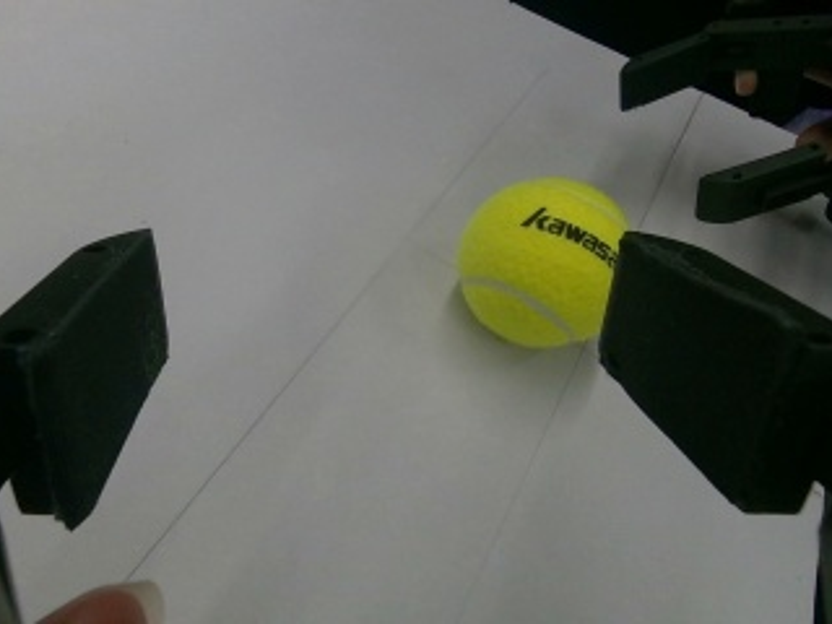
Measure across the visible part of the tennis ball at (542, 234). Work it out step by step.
Physical span ≈ 6.3 cm
Endpoints: (516, 341), (557, 177)
Apparent span = sqrt((557 - 516)^2 + (341 - 177)^2) = 169 px
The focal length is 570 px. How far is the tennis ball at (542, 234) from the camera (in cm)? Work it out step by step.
Depth = focal length * physical span / apparent span = 570 * 6.3 / 169 = 21.2 cm
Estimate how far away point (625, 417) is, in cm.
23.2
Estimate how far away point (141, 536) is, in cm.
17.6
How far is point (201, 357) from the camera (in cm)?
21.3
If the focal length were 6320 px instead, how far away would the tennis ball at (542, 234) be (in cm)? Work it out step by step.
Depth = focal length * physical span / apparent span = 6320 * 6.3 / 169 = 235.6 cm
